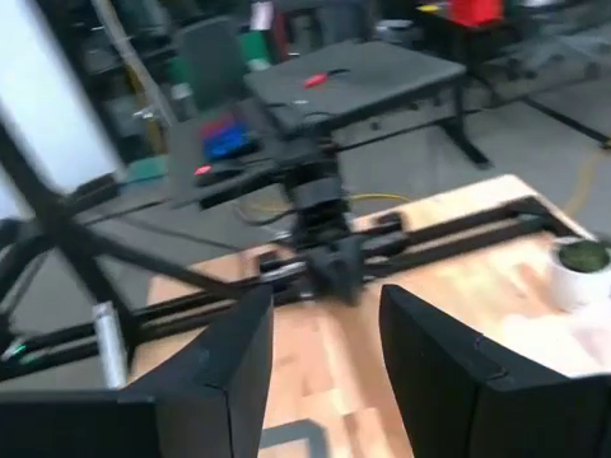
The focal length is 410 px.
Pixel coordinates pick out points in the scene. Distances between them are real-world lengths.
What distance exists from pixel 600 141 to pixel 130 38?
325.0 centimetres

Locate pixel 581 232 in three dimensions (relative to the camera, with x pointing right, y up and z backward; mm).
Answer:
(427, -5, -654)

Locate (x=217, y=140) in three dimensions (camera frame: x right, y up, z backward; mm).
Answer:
(-248, 248, -1147)

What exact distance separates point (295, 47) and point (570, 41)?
2273 millimetres

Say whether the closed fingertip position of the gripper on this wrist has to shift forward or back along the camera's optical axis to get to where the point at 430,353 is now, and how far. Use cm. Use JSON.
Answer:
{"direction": "back", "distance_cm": 3.5}

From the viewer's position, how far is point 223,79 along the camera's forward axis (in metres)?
2.899

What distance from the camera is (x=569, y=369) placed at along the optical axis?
502mm

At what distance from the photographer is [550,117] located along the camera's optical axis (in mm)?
2707

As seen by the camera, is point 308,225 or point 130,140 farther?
point 130,140

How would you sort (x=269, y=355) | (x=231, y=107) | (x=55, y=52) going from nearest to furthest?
(x=269, y=355) < (x=231, y=107) < (x=55, y=52)

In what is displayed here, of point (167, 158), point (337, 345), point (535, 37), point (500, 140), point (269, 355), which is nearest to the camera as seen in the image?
point (269, 355)

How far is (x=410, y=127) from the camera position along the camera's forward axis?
3.061m

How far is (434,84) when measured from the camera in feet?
3.335

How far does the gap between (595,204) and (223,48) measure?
8.010 ft

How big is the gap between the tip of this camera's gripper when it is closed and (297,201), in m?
0.392

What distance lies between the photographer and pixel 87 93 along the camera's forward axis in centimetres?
329.7

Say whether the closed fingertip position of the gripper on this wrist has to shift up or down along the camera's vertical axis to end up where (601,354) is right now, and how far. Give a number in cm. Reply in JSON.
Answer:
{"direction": "down", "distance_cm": 13.2}

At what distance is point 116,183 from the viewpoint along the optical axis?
3504 mm

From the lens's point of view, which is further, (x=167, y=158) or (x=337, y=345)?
(x=167, y=158)

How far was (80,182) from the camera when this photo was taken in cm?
341.9

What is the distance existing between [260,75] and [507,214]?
3.100 ft

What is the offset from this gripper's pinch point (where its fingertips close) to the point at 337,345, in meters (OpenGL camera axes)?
(0.041, -0.153, -0.501)

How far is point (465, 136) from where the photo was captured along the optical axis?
2699 millimetres

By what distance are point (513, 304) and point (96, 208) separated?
132.51 inches

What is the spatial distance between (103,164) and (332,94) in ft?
10.128

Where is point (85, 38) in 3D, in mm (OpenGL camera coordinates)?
(-1769, 1533, -3223)

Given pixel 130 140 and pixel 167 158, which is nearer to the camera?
pixel 167 158
